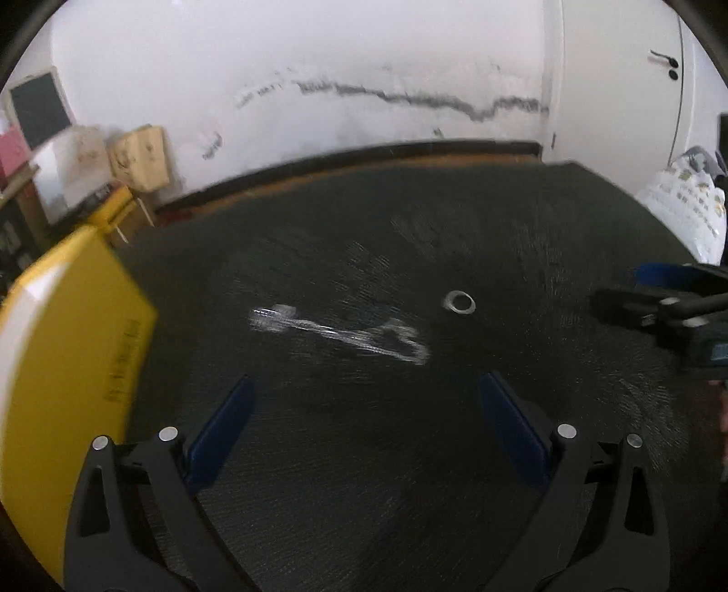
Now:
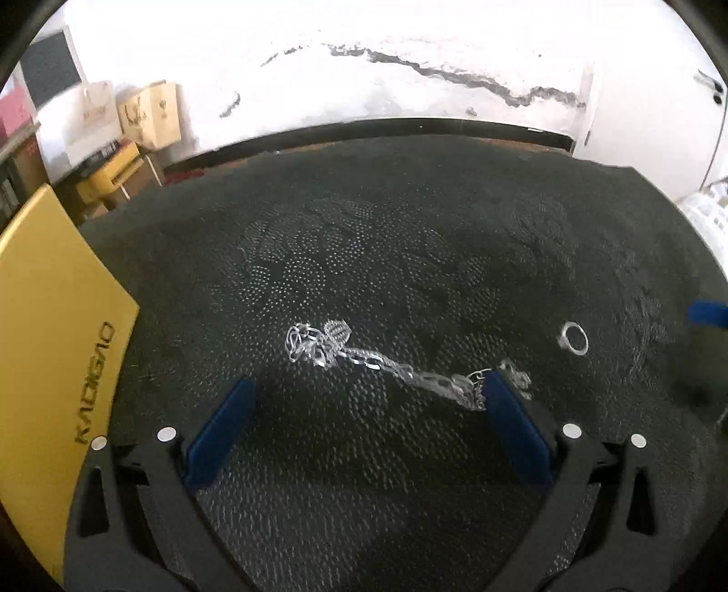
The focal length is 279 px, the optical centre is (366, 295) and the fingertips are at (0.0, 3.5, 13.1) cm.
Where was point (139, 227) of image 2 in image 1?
[141, 259]
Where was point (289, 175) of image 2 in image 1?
[272, 208]
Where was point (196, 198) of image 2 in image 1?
[189, 233]
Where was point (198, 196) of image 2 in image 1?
[190, 231]
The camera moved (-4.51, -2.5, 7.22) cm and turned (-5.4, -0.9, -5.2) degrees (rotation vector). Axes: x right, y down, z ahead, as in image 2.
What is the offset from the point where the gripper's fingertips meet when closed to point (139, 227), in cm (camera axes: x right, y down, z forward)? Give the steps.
In image 1: (141, 259)
Lens distortion: too large to triangulate
Depth by eye ≈ 20.5 cm
Right of the camera ≈ -22.9 cm
Down from the camera ≈ -6.8 cm
From the fingertips = (right, down, depth) − fingertips = (-22.9, -6.8, 20.5) − (0.0, 3.5, 13.1) = (-22.9, -10.3, 7.4) cm
If I closed now, would that point be between the fingertips? no
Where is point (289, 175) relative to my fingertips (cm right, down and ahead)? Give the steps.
In image 1: (272, 208)
Lens distortion: too large to triangulate
Depth by eye ≈ 22.2 cm
Right of the camera ≈ -6.7 cm
Down from the camera ≈ -10.5 cm
From the fingertips = (right, down, depth) − fingertips = (-6.7, -10.5, 22.2) − (0.0, 3.5, 13.1) = (-6.7, -14.0, 9.1) cm
If I closed now, would that point be between the fingertips? no
